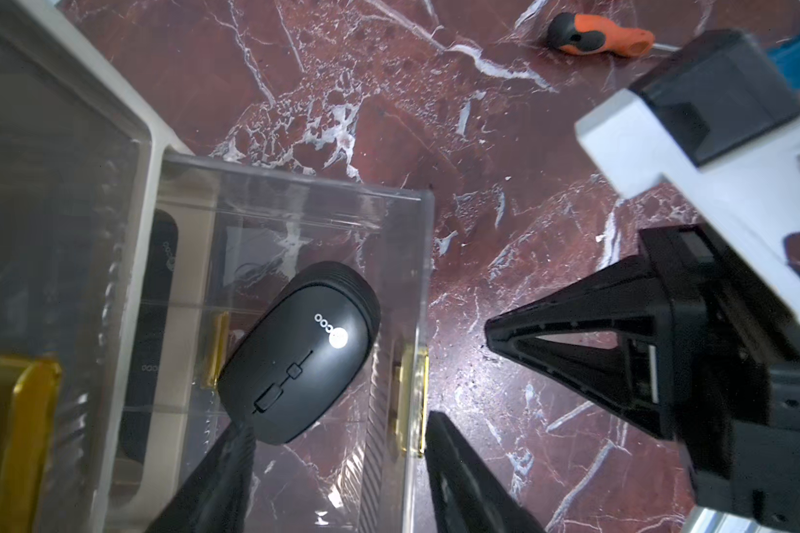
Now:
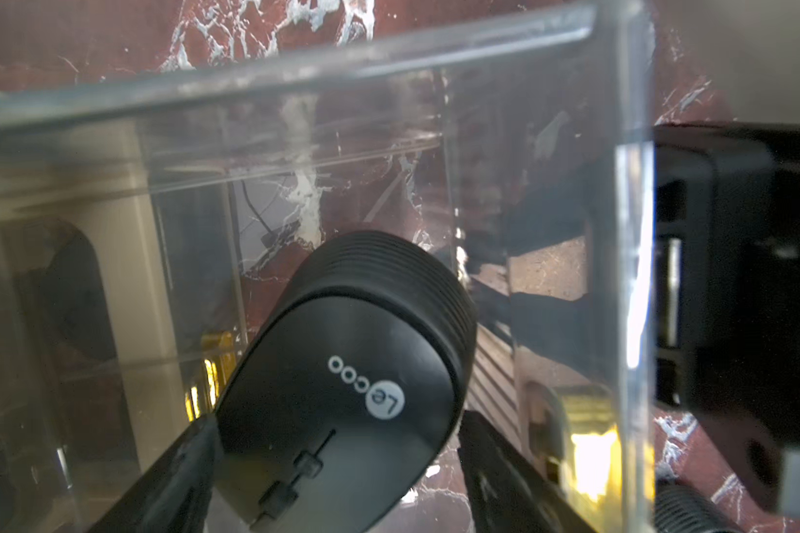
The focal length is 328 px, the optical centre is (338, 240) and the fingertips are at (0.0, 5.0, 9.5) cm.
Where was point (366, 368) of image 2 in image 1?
[332, 321]
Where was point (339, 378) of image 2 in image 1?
[318, 324]
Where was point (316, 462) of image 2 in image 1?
[299, 369]
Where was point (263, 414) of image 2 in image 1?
[272, 342]
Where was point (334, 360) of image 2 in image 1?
[318, 315]
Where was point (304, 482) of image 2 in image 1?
[290, 382]
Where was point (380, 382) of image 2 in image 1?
[337, 328]
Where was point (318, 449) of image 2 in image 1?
[301, 362]
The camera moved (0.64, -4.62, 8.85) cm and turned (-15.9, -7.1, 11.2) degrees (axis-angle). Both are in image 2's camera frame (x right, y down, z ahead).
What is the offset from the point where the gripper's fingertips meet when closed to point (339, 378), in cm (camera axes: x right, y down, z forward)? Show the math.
In image 1: (318, 324)
Lens distortion: small
Without the rotation = (318, 324) rotated by (15.9, 7.1, -11.2) degrees = (366, 230)
Parallax in y = 230 - 378 = -148 px
Pixels from centre = 230 - 240 = -10 px
Depth = (focal length * move down - pixels from centre * move ahead) / parallax = (328 * (-4.62) - (-10) * 8.85) / (-148) = (-1515.36 - (-88.5)) / (-148) = -1426.86 / (-148) = 9.6 cm
Right of the camera ≈ 0.0 cm
Down from the camera ≈ 3.8 cm
From the fingertips = (right, down, depth) - fingertips = (0.0, 3.8, 9.6) - (0.0, 5.0, 9.5) = (0.0, -1.2, 0.1) cm
Is that point where the fingertips would close? maybe
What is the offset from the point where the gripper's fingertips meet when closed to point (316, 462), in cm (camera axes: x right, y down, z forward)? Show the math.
In image 1: (299, 369)
Lens distortion: small
Without the rotation = (299, 369) rotated by (15.9, 7.1, -11.2) degrees = (356, 273)
Parallax in y = 273 - 462 = -189 px
Pixels from centre = 273 - 240 = 33 px
Depth = (focal length * move down - pixels from centre * move ahead) / parallax = (328 * (-4.62) - 33 * 8.85) / (-189) = (-1515.36 - 292.05) / (-189) = -1807.41 / (-189) = 9.6 cm
Right of the camera ≈ -0.6 cm
Down from the camera ≈ 6.1 cm
From the fingertips = (right, down, depth) - fingertips = (-0.6, 6.1, 9.6) - (0.0, 5.0, 9.5) = (-0.6, 1.1, 0.1) cm
Is that point where the fingertips would close? yes
